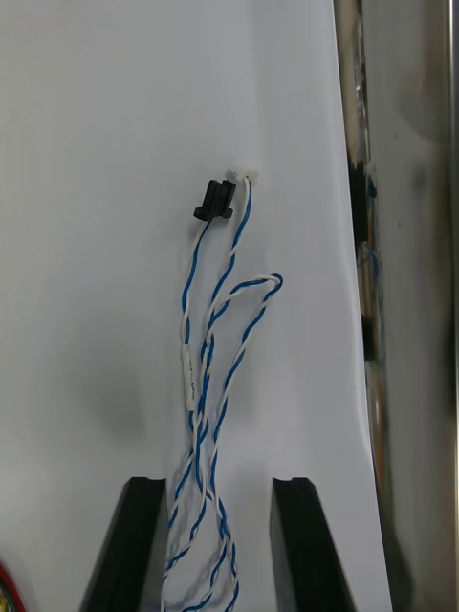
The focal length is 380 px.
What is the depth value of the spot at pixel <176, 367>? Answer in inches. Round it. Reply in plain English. The spot at pixel <176, 367> appears at a camera distance of 5in.
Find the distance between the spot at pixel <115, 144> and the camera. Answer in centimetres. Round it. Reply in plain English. The distance between the lens and the spot at pixel <115, 144> is 10cm.
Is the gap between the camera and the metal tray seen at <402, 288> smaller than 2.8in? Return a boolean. False
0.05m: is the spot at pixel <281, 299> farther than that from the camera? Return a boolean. True
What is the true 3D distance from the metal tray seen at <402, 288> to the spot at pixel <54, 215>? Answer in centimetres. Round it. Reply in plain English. The straight-line distance between the metal tray seen at <402, 288> and the spot at pixel <54, 215> is 10cm.
